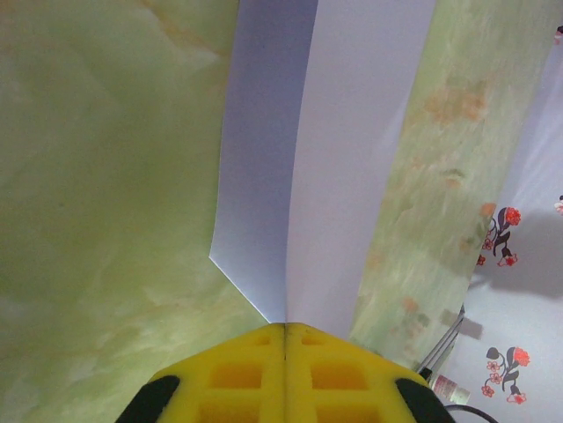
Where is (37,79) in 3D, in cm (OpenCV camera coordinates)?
(-4.1, -2.2, 5.8)

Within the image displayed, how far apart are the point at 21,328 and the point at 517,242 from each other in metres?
0.695

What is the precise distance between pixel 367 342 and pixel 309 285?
120 mm

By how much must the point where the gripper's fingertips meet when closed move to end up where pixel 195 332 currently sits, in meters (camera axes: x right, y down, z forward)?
(-0.027, 0.007, 0.011)

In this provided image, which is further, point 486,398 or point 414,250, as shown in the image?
point 486,398

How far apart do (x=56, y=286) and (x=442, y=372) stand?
779mm

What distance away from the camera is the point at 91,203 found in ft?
0.232

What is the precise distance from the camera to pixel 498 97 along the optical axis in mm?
330

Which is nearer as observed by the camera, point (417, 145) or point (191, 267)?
point (191, 267)

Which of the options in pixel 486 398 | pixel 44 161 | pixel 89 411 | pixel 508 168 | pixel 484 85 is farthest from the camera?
pixel 486 398

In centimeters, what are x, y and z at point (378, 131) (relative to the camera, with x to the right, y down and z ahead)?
(4.4, -3.6, 15.6)

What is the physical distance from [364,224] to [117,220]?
12.6 cm

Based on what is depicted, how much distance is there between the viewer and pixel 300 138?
4.39 inches

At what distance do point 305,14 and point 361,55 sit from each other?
0.114 ft

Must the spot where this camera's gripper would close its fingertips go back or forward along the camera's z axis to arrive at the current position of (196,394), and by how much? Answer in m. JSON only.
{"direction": "back", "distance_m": 0.037}

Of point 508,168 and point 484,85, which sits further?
point 508,168

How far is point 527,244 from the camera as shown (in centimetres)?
58.1

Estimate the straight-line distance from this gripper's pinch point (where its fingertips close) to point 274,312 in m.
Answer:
0.026

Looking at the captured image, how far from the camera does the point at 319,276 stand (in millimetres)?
153

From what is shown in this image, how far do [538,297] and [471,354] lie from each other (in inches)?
6.49

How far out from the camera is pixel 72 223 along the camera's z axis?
6.9 cm

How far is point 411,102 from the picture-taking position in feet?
0.582

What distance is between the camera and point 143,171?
0.254 ft

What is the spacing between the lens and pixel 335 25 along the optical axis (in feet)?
0.358

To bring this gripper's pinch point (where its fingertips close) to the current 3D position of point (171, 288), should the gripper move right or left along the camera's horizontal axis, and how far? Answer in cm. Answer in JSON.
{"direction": "left", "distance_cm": 3.1}

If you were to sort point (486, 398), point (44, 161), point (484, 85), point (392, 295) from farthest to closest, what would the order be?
point (486, 398) > point (484, 85) > point (392, 295) > point (44, 161)

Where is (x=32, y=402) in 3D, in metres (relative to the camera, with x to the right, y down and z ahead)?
(-0.053, 0.041, 0.073)
